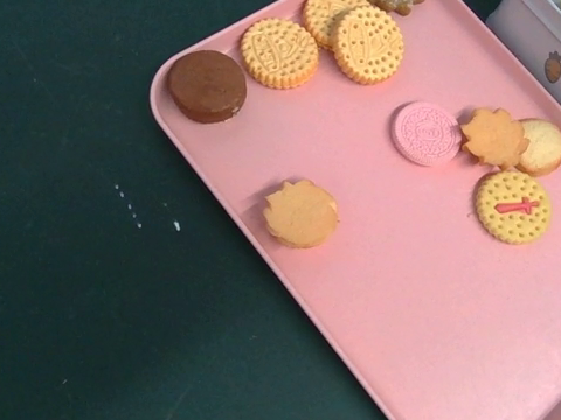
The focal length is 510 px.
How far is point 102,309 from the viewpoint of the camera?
0.898 ft

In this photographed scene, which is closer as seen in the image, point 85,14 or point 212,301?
point 212,301

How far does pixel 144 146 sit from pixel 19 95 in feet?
0.259

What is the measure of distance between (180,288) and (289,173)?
91 millimetres

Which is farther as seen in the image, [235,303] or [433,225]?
[433,225]

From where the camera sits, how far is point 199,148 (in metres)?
0.306

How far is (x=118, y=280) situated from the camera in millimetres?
280

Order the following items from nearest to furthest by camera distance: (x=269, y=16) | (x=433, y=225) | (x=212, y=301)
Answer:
(x=212, y=301)
(x=433, y=225)
(x=269, y=16)

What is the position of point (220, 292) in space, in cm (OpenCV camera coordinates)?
(-3.3, 4.5, 28.1)

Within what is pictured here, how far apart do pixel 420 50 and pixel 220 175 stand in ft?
0.531

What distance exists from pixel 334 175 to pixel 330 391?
0.125 metres

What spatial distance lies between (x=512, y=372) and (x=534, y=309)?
1.61 inches

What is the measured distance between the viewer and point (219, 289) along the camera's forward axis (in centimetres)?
28.1

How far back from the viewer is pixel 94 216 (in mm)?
291

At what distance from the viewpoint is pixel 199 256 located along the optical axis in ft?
0.942

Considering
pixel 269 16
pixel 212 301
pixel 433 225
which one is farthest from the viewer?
pixel 269 16

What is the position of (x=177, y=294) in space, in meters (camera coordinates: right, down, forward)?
(-0.056, 0.046, 0.279)

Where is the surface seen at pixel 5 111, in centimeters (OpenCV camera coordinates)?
(-15.8, -5.6, 30.9)

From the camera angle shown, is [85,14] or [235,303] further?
[85,14]

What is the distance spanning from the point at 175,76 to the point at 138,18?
0.207 feet

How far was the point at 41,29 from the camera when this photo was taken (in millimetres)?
329

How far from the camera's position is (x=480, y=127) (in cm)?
31.2

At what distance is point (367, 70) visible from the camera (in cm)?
31.9
